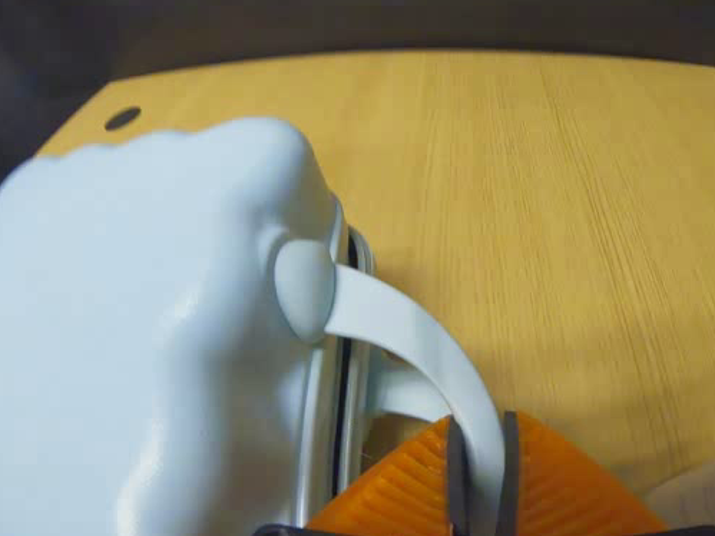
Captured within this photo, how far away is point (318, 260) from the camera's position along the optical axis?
0.469 ft

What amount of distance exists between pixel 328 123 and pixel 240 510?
39.4cm

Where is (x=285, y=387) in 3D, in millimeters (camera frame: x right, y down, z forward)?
(-24, 41, 137)

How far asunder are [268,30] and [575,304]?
1.772ft

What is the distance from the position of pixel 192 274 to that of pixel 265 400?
0.05 meters

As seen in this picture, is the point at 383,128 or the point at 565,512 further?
the point at 383,128

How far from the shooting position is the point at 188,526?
0.10 metres

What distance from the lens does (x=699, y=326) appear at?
0.22m

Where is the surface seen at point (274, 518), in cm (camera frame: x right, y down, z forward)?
(-3.2, 8.7, 12.4)

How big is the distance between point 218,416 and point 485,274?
20.7 cm

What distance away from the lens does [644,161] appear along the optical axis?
326 millimetres

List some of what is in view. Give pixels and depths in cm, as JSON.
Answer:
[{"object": "pale blue suitcase", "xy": [123, 380], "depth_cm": 11.6}, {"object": "wooden table", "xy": [612, 225], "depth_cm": 28.7}]

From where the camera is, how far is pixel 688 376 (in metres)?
0.20

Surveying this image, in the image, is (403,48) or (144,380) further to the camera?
(403,48)

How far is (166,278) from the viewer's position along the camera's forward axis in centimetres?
12.7

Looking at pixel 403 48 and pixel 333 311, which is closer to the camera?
pixel 333 311

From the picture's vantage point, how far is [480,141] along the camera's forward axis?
0.38 m

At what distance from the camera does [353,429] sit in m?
0.16
